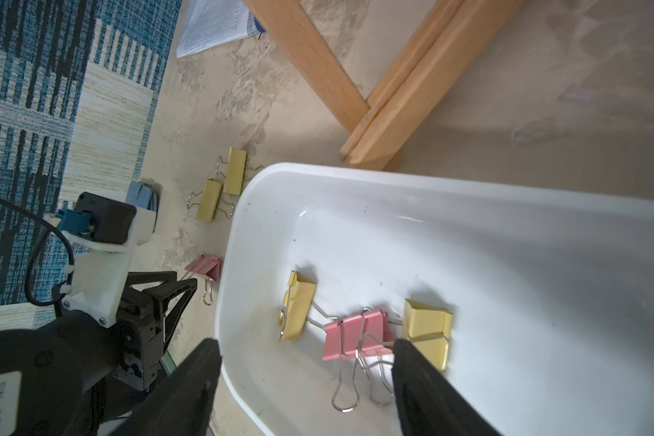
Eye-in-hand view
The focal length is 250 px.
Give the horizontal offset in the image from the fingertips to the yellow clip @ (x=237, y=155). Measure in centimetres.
left by 8.3 cm
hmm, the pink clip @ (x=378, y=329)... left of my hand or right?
right
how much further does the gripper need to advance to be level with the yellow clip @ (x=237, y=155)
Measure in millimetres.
231 mm
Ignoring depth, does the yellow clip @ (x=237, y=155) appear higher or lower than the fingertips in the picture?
higher
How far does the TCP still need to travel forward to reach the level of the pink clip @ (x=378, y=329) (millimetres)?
59 mm
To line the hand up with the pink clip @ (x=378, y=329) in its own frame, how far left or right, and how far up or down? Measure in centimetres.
right by 5.1 cm and down by 5.6 cm
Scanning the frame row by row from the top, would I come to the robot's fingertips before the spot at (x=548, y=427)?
yes
